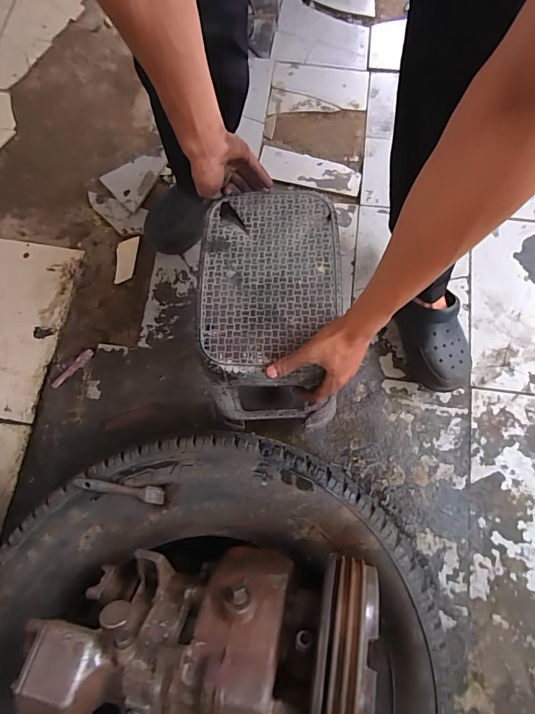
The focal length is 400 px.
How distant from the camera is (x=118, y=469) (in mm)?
617

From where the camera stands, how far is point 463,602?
0.727 meters

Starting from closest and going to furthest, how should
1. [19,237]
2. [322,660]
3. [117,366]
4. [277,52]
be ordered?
[322,660] < [117,366] < [19,237] < [277,52]

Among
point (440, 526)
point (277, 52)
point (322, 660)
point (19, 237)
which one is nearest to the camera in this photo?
point (322, 660)

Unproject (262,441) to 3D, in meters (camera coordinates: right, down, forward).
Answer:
(-0.009, 0.137, 0.651)

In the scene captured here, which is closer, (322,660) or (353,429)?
(322,660)

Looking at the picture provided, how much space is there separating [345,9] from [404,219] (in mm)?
1111

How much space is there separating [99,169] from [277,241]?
2.101 feet

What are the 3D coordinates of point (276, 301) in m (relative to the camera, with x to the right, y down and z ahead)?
(0.012, -0.074, 0.545)

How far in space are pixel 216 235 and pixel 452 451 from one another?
0.604 m

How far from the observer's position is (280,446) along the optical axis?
0.647 meters

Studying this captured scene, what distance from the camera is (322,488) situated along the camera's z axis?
24.16 inches

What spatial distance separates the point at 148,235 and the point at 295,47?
0.656 meters

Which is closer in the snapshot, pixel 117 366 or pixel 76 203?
pixel 117 366

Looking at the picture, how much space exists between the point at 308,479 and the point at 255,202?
1.395ft

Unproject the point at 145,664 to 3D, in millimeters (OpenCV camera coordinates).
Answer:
(-139, 349, 457)

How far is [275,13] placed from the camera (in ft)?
3.532

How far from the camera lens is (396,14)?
107.4 cm

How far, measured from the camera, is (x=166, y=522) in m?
0.613

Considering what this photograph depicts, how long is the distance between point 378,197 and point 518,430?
22.82 inches

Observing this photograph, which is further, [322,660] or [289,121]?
[289,121]

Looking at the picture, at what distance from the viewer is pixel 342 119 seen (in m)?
1.003

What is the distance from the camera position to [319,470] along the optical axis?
2.063ft
